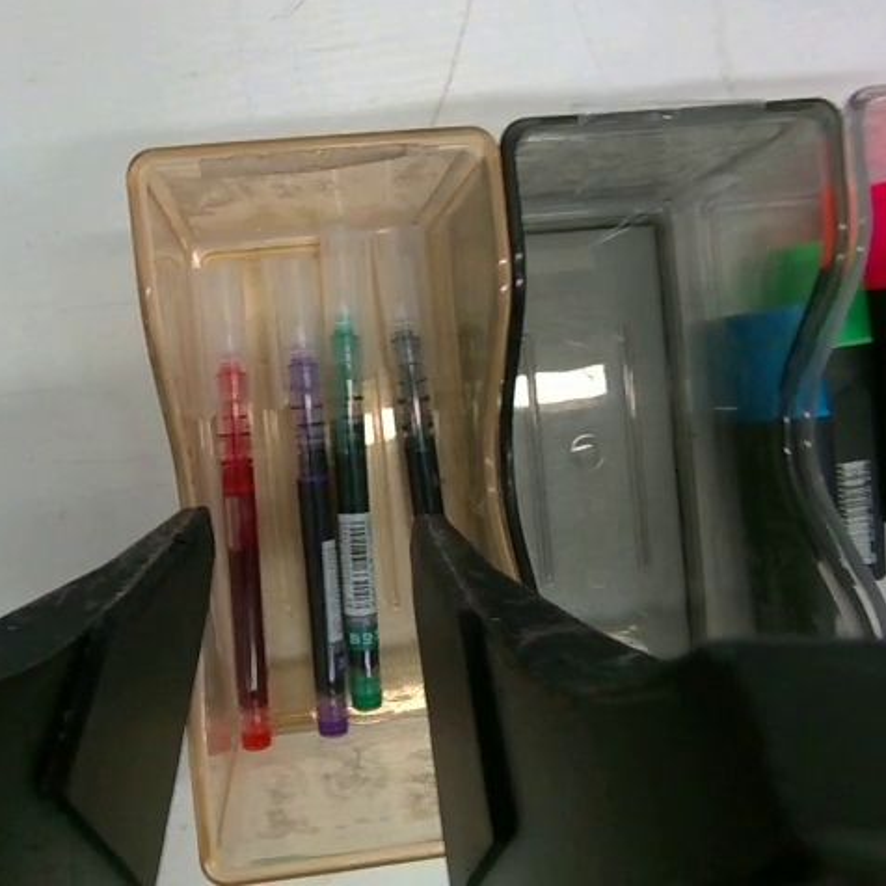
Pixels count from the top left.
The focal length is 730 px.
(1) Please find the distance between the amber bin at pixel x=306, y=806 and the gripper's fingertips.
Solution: Estimated at 0.080 meters.
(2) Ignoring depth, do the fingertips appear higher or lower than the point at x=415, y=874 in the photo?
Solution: In the photo, the fingertips appear higher than the point at x=415, y=874.
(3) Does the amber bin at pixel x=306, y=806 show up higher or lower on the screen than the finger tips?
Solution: The amber bin at pixel x=306, y=806 is lower in the picture.
